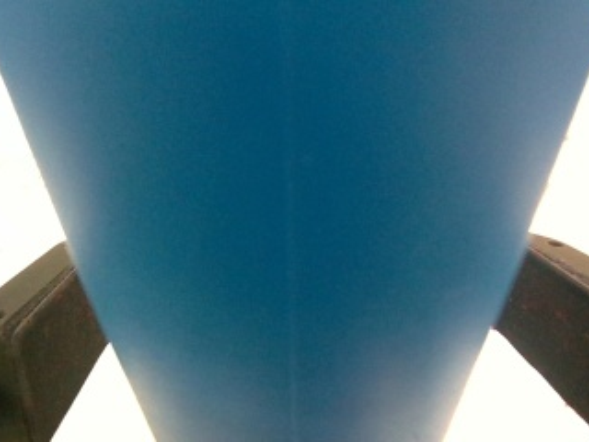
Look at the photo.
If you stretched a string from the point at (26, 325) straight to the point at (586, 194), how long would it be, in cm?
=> 22.2 cm
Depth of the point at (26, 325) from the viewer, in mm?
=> 57 mm
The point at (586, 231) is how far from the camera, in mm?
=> 173 mm
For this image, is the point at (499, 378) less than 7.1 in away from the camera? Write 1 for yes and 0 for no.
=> 1
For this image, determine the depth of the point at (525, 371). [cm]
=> 12.4 cm
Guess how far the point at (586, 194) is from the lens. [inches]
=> 7.6 in
